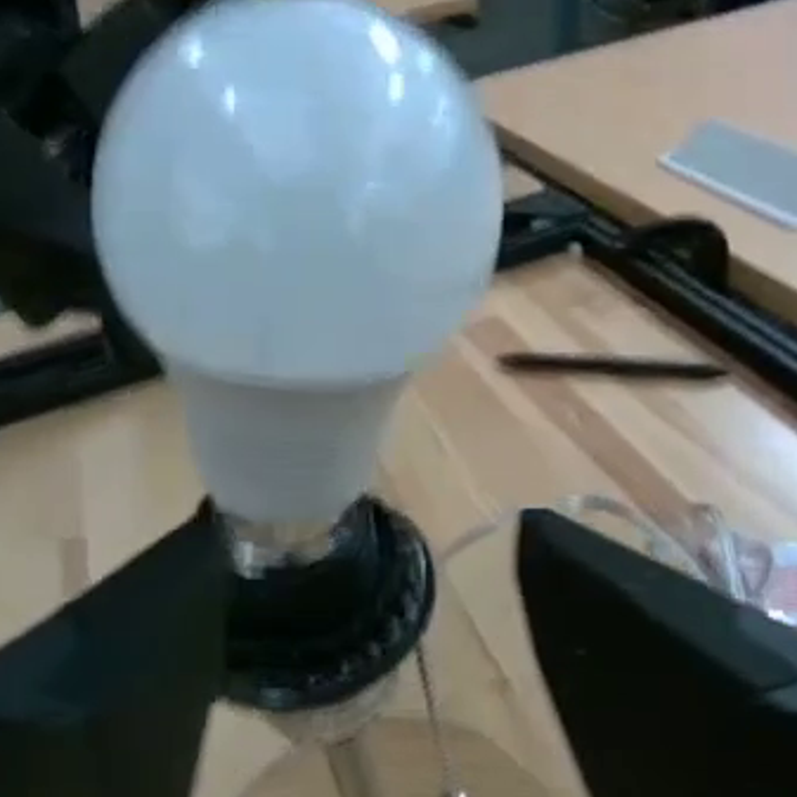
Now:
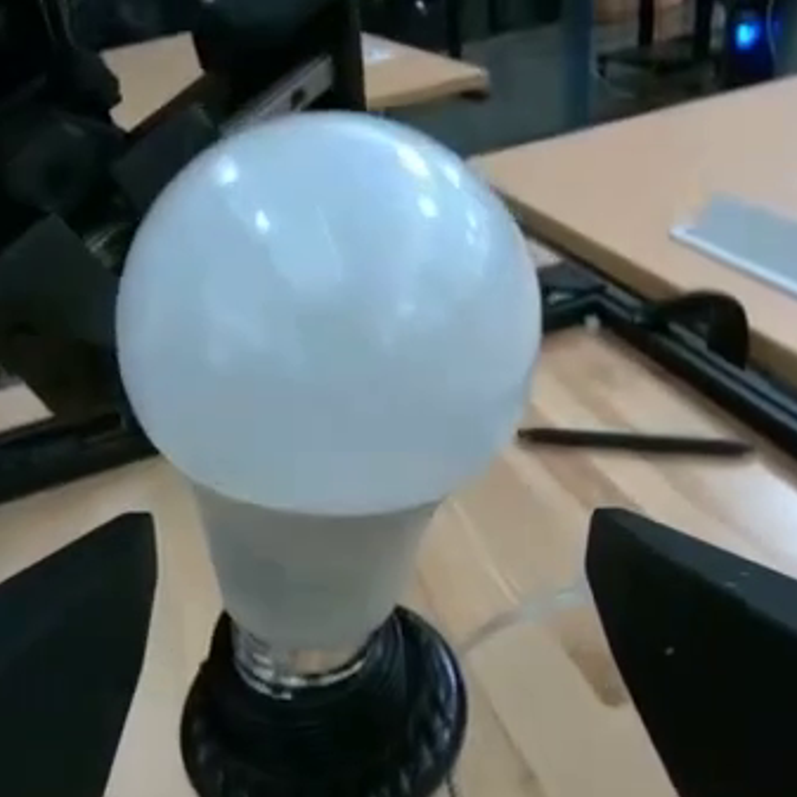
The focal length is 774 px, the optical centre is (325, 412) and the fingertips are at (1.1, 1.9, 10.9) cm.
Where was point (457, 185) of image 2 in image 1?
[429, 66]
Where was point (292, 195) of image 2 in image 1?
[262, 75]
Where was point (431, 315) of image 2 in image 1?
[398, 196]
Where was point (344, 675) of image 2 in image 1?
[318, 550]
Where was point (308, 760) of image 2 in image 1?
[276, 628]
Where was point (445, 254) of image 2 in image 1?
[413, 134]
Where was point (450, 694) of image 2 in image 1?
[420, 576]
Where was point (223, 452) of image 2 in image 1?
[201, 329]
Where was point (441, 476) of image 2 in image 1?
[402, 349]
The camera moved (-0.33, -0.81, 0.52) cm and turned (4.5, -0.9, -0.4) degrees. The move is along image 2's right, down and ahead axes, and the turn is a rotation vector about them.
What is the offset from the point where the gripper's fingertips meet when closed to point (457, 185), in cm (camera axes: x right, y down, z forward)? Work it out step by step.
Same point in image 1: (429, 66)
Lens distortion: small
Corrected for the turn = (429, 66) rotated by (-4.5, 0.9, 0.4) degrees = (440, 137)
Parallax in y = 137 - 185 = -48 px
Pixels from centre = 137 - 412 = -275 px
Depth = (focal length · move down - pixels from centre · move ahead) / parallax = (774 · (-0.81) - (-275) · 0.52) / (-48) = (-626.94 - (-143)) / (-48) = -483.94 / (-48) = 10.1 cm
Right of the camera = (x - centre x) · depth / focal length = (457 - 325) · 10.1 / 774 = 1.7 cm
Down from the camera = (y - centre y) · depth / focal length = (185 - 412) · 10.1 / 774 = -3.0 cm
From the fingertips = (right, down, depth) - fingertips = (1.7, -3.0, 10.1) - (1.1, 1.9, 10.9) = (0.6, -4.9, -0.8) cm
If I closed now, would that point be between the fingertips? no
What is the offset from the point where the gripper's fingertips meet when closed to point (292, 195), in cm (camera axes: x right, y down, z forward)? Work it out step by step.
Same point in image 1: (262, 75)
Lens distortion: small
Corrected for the turn = (262, 75) rotated by (-4.5, 0.9, 0.4) degrees = (278, 145)
Parallax in y = 145 - 195 = -50 px
Pixels from centre = 145 - 412 = -267 px
Depth = (focal length · move down - pixels from centre · move ahead) / parallax = (774 · (-0.81) - (-267) · 0.52) / (-50) = (-626.94 - (-138.84)) / (-50) = -488.1 / (-50) = 9.8 cm
Right of the camera = (x - centre x) · depth / focal length = (292 - 325) · 9.8 / 774 = -0.4 cm
Down from the camera = (y - centre y) · depth / focal length = (195 - 412) · 9.8 / 774 = -2.7 cm
From the fingertips = (right, down, depth) - fingertips = (-0.4, -2.7, 9.8) - (1.1, 1.9, 10.9) = (-1.5, -4.6, -1.1) cm
If I closed now, would that point be between the fingertips? no
